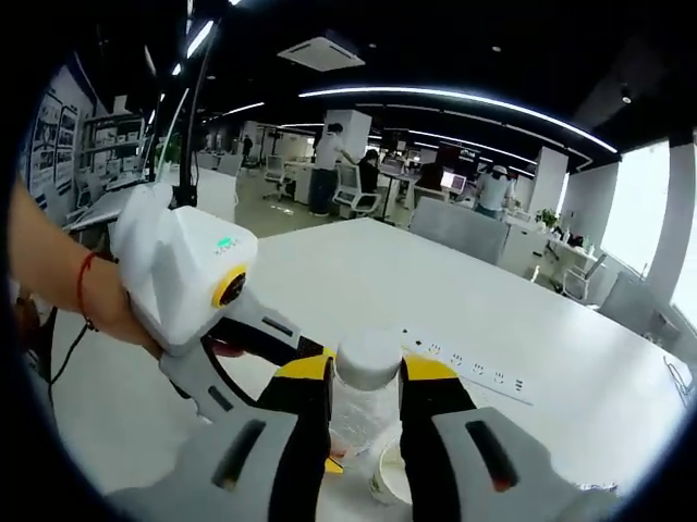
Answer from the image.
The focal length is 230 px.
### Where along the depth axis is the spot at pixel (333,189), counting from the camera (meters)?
It's roughly 3.398m from the lens.

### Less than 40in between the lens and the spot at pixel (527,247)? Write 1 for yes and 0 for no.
0

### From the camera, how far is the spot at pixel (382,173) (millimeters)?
Estimated at 3157mm.

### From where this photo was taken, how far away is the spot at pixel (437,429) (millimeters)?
It's about 48mm away.

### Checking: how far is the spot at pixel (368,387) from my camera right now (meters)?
0.096m from the camera.

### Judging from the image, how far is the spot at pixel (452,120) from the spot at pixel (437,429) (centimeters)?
About 599.4cm.

